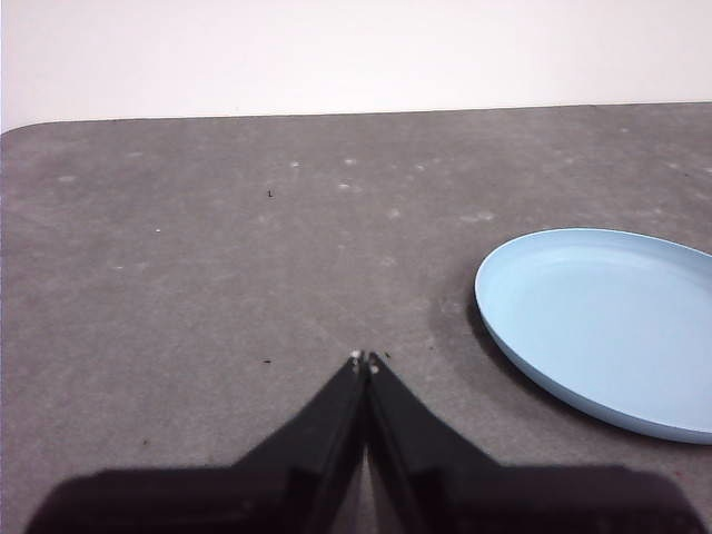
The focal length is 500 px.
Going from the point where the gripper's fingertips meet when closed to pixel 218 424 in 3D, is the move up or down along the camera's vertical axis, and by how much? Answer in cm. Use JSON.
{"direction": "down", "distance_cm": 5.5}

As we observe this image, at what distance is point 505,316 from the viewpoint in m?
0.338

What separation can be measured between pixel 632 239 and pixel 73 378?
1.310 ft

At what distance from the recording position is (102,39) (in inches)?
26.21

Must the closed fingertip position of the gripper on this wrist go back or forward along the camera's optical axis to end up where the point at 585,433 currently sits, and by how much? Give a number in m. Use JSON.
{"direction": "forward", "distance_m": 0.133}

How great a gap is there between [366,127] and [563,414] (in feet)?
1.723

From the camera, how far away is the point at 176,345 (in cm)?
31.7

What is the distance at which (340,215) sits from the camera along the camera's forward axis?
47.6 cm

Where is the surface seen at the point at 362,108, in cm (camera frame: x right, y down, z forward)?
(-0.4, -24.4, 77.2)

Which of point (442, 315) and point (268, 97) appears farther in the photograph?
point (268, 97)

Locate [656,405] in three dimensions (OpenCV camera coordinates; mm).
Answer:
(160, 75, 278)

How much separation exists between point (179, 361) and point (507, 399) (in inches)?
7.63

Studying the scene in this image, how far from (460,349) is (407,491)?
25.2 cm

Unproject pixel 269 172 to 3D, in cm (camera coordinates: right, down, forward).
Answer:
(-10.6, -10.6, 56.2)

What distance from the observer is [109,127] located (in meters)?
0.681

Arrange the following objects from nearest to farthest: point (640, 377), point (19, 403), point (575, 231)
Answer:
point (19, 403), point (640, 377), point (575, 231)

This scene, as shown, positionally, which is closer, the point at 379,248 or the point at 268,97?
the point at 379,248

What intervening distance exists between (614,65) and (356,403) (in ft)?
2.879

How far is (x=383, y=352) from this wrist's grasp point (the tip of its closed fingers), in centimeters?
18.5

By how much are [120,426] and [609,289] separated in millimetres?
328

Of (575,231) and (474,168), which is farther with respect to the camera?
(474,168)

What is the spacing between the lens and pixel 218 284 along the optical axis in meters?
0.375

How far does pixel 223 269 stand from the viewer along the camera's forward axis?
0.392 metres

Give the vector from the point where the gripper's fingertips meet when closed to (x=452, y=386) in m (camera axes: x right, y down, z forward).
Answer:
(0.051, 0.042, 0.160)

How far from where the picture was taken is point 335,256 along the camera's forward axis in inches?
16.22

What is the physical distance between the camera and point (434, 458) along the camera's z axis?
8.0 cm

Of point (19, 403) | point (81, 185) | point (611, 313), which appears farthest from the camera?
point (81, 185)
